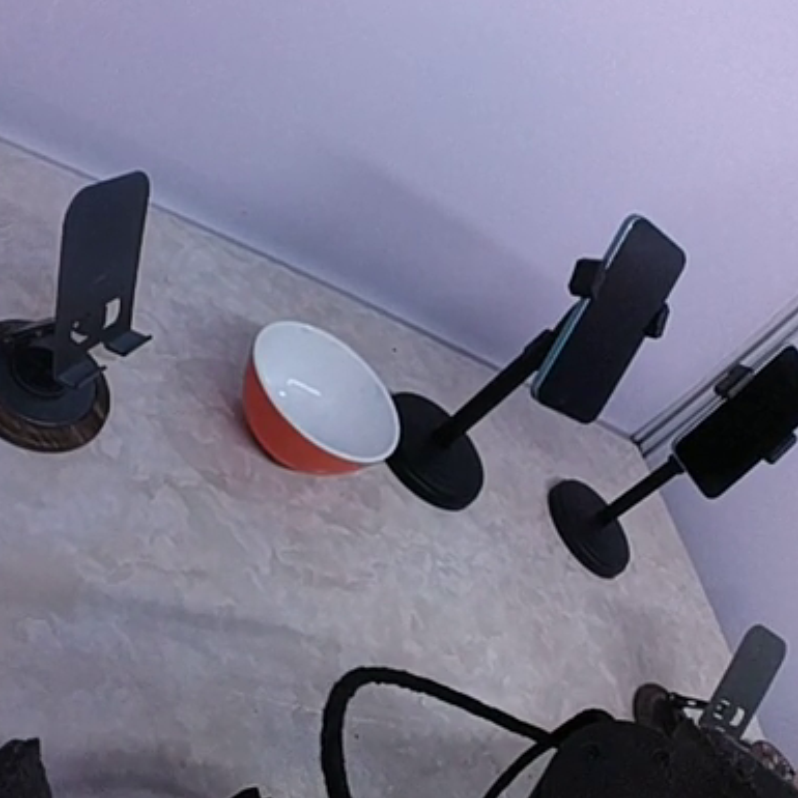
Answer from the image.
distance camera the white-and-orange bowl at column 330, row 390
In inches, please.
20.6 in

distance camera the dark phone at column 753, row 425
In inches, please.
22.3 in

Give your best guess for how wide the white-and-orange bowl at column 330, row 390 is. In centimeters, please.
11.0 cm

